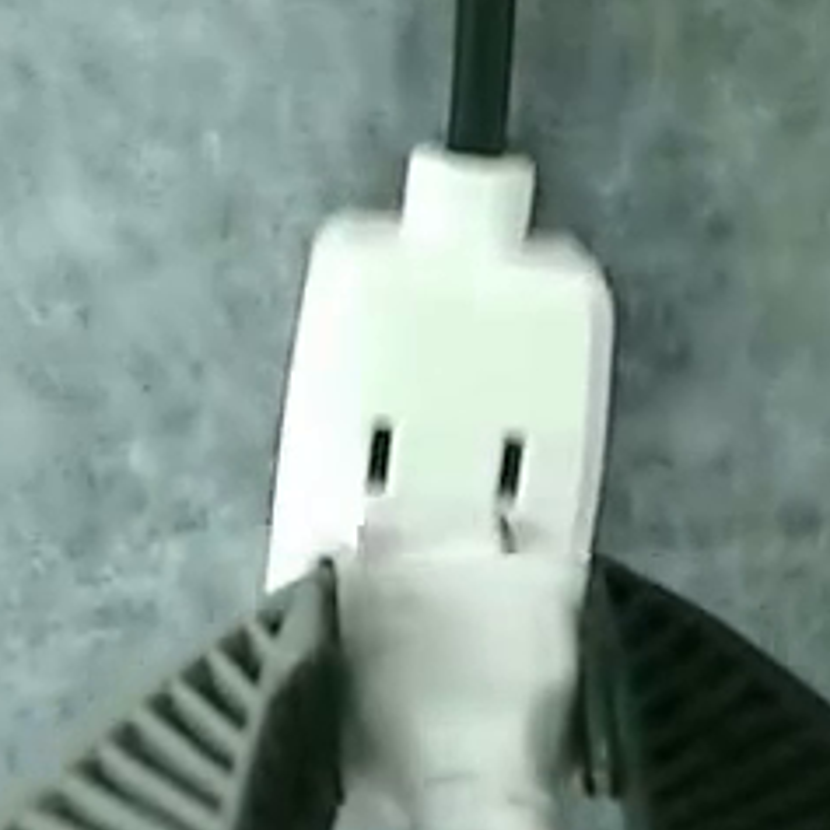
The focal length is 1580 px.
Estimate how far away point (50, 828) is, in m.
0.09
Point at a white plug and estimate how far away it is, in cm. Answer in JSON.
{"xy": [453, 337], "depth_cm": 14.1}
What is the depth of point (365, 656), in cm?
13.0
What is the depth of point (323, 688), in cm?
11.8
